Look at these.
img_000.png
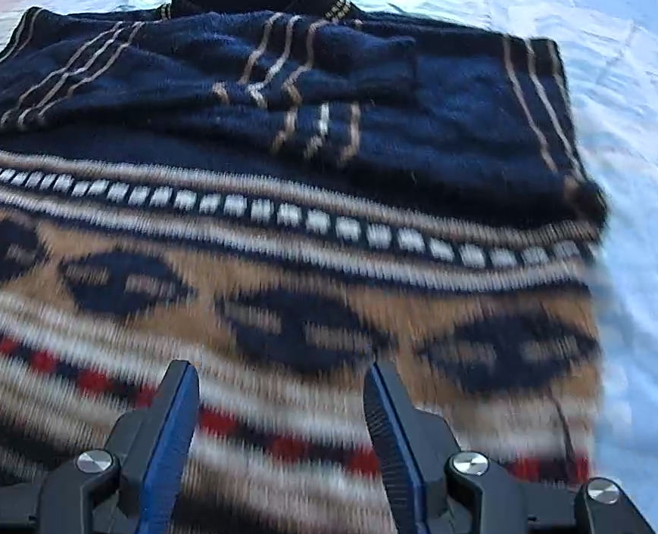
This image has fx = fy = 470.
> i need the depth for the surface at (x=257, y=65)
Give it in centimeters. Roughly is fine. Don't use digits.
Twenty-seven centimetres
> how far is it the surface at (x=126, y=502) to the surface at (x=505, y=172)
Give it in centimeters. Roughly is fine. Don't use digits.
Nineteen centimetres
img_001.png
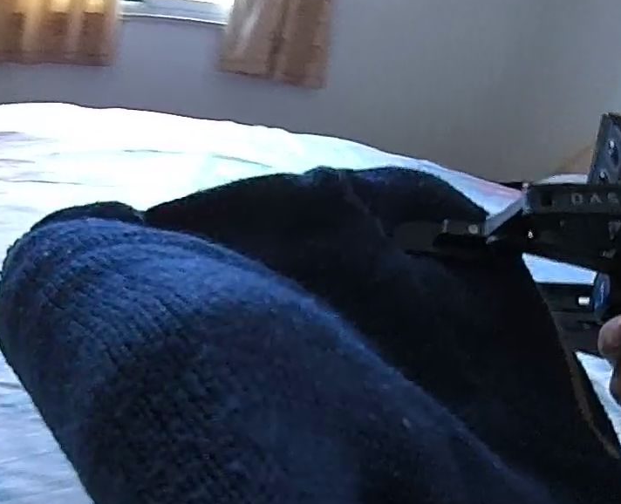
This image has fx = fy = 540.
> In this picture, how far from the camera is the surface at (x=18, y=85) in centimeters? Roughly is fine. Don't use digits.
One hundred eighty-one centimetres
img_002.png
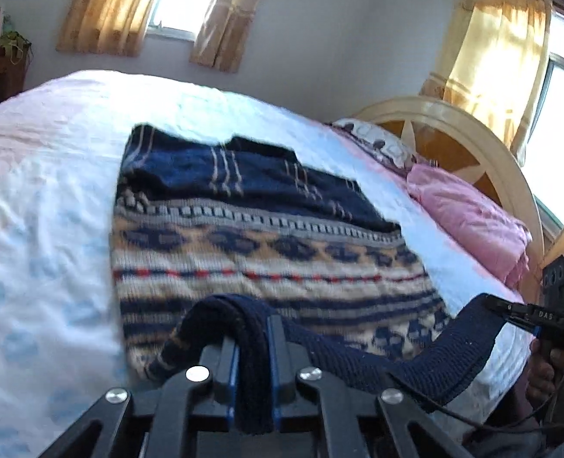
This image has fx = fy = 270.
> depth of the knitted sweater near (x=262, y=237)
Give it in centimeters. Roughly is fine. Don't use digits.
Thirty centimetres
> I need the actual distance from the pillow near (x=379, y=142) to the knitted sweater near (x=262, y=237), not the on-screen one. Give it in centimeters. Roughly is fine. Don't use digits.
One hundred eighteen centimetres
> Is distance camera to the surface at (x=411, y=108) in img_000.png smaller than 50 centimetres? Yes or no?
Yes
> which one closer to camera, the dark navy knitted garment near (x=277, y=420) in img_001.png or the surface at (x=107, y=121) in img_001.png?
The dark navy knitted garment near (x=277, y=420) in img_001.png
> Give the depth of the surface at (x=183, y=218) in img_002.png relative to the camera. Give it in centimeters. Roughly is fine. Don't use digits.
Twenty-seven centimetres
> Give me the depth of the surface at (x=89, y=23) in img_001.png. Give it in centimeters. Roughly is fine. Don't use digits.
One hundred seventy-seven centimetres
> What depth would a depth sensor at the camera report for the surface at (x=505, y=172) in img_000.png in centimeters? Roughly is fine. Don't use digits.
Twenty centimetres
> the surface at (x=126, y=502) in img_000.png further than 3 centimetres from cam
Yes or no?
Yes
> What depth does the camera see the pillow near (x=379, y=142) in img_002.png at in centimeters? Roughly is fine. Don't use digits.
One hundred twenty-five centimetres
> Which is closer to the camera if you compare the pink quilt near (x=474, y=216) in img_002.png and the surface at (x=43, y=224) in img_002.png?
The surface at (x=43, y=224) in img_002.png
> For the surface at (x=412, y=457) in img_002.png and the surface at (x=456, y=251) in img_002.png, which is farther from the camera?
The surface at (x=456, y=251) in img_002.png
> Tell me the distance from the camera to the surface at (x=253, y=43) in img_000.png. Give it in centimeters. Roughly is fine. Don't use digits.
Twenty-eight centimetres
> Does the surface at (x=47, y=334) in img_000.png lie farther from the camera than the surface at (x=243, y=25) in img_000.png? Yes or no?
No
